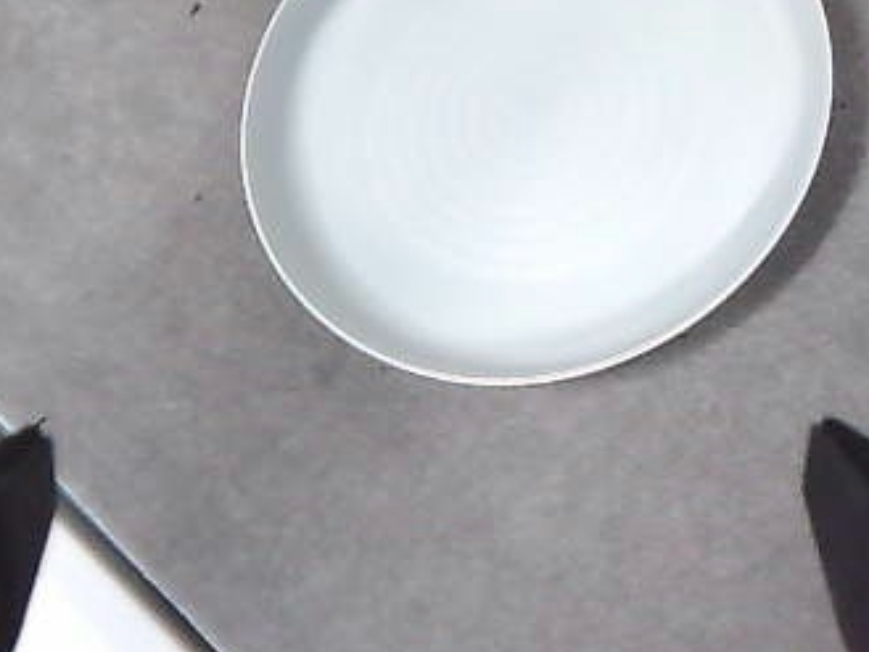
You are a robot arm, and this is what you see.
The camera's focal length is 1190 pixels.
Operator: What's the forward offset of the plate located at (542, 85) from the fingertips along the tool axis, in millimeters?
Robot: 262 millimeters along the approach axis.
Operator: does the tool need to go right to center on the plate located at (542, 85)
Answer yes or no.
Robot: yes
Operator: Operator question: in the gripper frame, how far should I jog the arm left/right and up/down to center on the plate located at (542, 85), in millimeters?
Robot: It's 36 millimeters right and 39 millimeters down.
